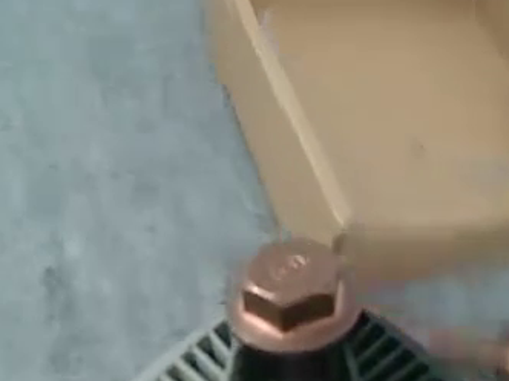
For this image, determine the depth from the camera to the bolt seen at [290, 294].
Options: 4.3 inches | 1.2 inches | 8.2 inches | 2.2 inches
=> 4.3 inches
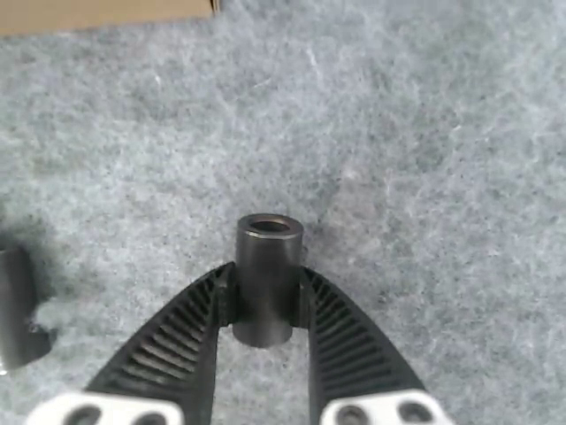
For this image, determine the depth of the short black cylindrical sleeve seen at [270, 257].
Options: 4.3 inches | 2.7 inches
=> 4.3 inches
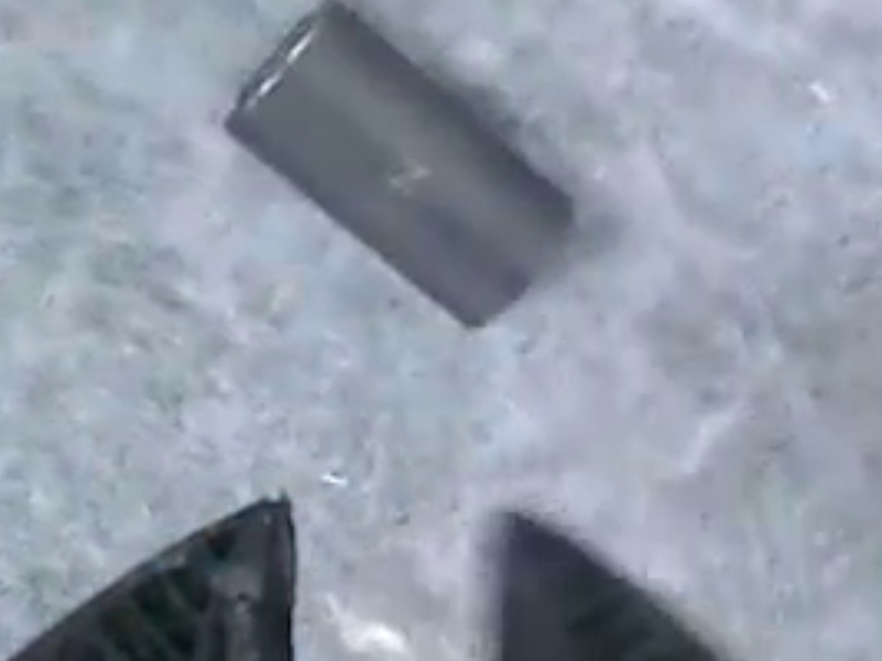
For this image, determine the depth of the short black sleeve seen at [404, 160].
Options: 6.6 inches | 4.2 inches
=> 6.6 inches
